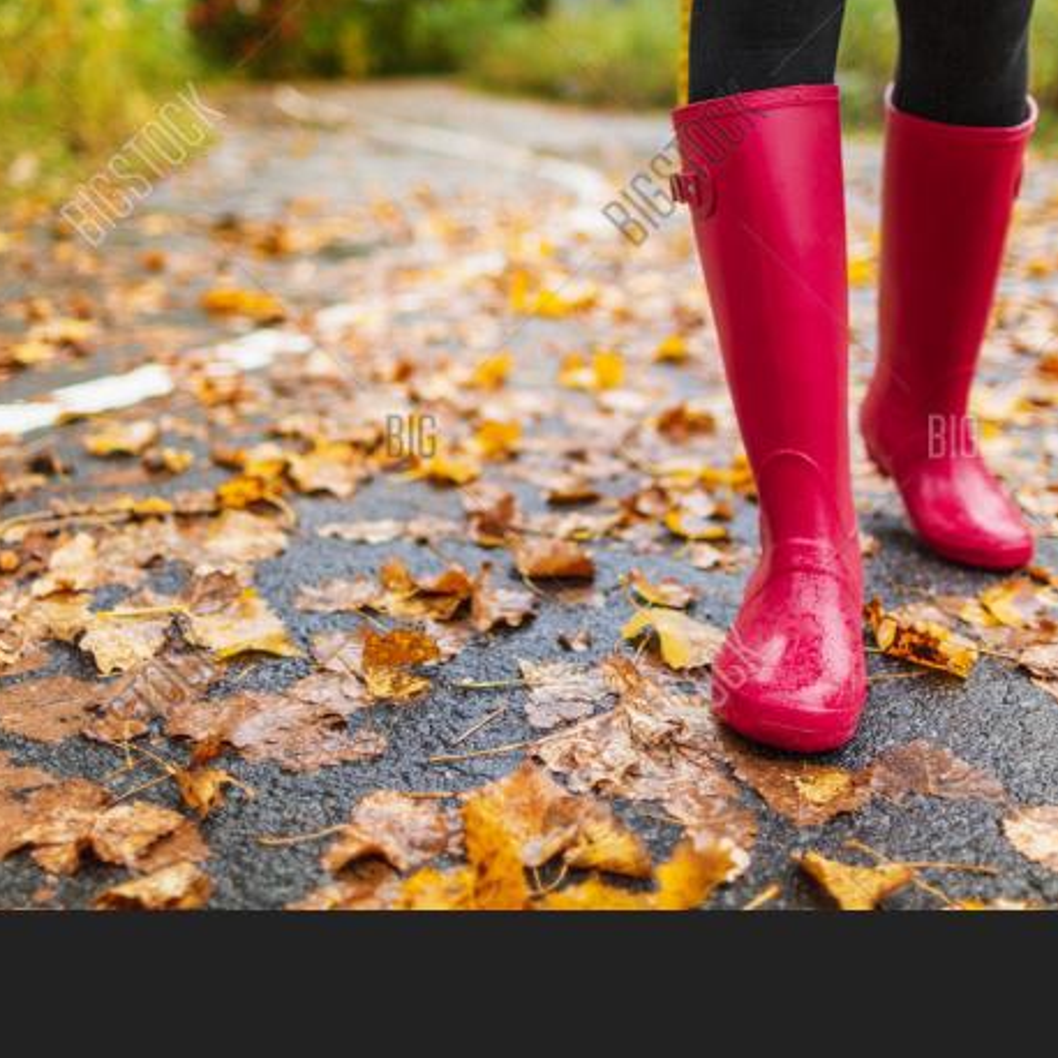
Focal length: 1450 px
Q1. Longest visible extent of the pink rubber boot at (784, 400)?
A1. 15.0 inches

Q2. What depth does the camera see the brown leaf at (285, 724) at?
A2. 32.6 inches

